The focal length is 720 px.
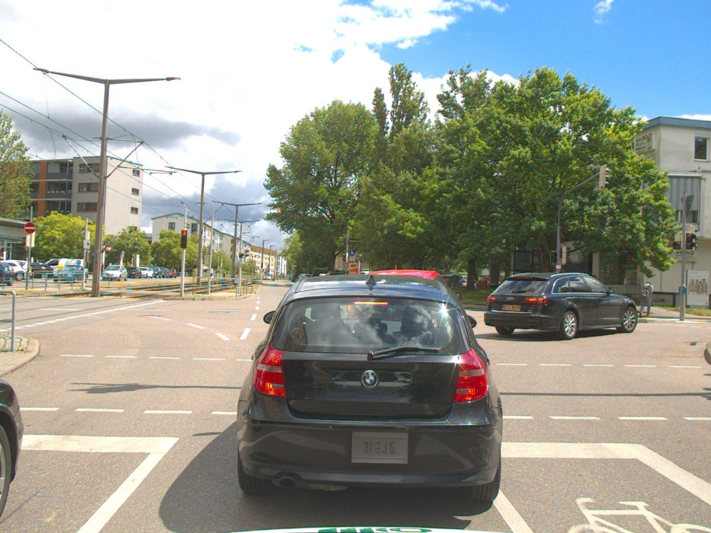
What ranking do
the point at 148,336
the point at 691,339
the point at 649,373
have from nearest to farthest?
the point at 649,373, the point at 148,336, the point at 691,339

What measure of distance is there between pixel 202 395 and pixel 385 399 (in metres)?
4.68

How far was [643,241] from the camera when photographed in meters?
35.4

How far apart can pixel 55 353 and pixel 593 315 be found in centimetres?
1174

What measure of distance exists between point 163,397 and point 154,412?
94cm

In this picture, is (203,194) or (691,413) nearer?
(691,413)

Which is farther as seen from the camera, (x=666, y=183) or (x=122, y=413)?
(x=666, y=183)

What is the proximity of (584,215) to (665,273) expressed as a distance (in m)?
6.79

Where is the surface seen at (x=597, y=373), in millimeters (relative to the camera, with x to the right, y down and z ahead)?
(3524, 1487, 10576)

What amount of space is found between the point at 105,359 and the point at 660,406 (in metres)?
7.88

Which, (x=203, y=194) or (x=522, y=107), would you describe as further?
(x=203, y=194)

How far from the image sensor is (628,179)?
36.9 meters

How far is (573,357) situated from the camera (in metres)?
12.5

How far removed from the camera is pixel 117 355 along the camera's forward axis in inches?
454

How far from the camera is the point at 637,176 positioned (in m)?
38.8

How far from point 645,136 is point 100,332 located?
37.9 meters

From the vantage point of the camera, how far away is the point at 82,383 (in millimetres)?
8807

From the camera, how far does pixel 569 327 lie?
16251mm

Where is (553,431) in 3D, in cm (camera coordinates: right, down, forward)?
(185, 147, 677)

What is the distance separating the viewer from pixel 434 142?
49425mm

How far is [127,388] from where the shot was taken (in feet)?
28.0

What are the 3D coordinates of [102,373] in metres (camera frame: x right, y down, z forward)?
(-3.48, 1.40, 9.80)

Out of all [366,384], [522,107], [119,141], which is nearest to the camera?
[366,384]
